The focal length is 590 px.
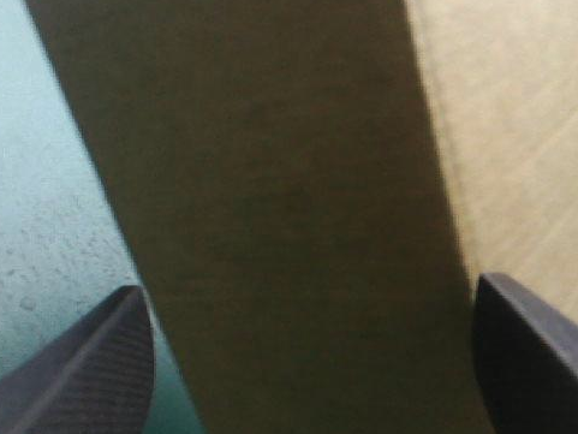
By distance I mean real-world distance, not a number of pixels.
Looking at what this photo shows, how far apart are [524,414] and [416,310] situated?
1.35 inches

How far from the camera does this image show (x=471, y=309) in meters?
0.123

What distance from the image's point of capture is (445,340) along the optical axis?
0.129m

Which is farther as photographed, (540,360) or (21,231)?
(21,231)

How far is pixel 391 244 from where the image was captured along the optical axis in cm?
12.4

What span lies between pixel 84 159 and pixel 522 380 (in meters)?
0.453

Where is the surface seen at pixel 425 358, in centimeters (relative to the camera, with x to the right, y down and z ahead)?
(3.0, 3.1, 13.3)

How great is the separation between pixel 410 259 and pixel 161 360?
32.1 cm

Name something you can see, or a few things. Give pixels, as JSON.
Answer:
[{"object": "board", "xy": [287, 184]}]

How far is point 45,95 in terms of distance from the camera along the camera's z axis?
513 mm

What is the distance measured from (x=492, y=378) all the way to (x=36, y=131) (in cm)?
45.2

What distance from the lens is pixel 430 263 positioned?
0.401 feet

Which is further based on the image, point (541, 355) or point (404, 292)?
point (404, 292)

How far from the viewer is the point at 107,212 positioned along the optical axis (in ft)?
1.556

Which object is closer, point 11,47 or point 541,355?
point 541,355

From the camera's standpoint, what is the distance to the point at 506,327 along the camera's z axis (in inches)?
4.03

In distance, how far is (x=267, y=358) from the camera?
154mm

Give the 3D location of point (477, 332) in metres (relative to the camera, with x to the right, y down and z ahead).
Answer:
(0.037, 0.022, 0.117)
